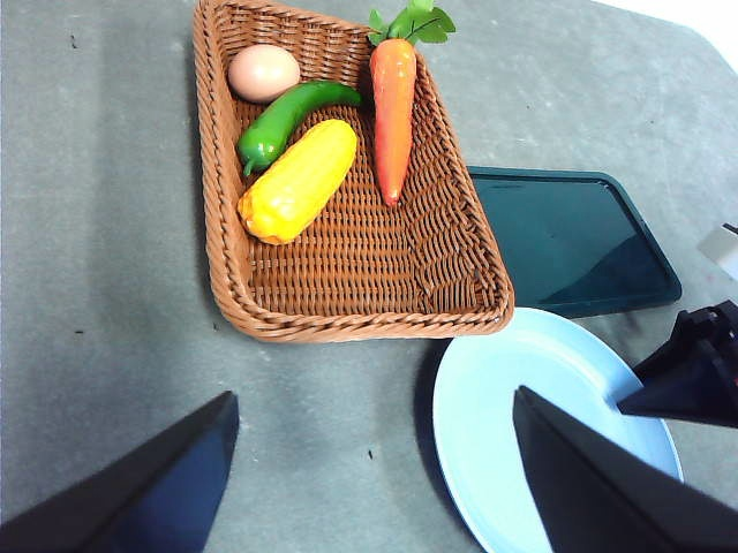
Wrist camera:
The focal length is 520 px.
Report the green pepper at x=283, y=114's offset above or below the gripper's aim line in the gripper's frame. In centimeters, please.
5 centimeters up.
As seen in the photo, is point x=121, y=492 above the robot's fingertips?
No.
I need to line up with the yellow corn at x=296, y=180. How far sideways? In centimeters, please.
5 centimeters to the left.
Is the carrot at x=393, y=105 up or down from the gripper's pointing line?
Up.
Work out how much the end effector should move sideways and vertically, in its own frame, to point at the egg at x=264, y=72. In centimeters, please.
9 centimeters to the left, then 8 centimeters up.
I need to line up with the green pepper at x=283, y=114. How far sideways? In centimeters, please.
7 centimeters to the left.
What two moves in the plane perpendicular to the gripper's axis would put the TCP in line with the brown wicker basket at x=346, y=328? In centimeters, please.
2 centimeters to the left, then 6 centimeters down.
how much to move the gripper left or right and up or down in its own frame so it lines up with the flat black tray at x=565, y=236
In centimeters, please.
18 centimeters to the right, then 7 centimeters down.
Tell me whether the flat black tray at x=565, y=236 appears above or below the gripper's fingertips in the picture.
Above.
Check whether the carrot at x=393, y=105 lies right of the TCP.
Yes.
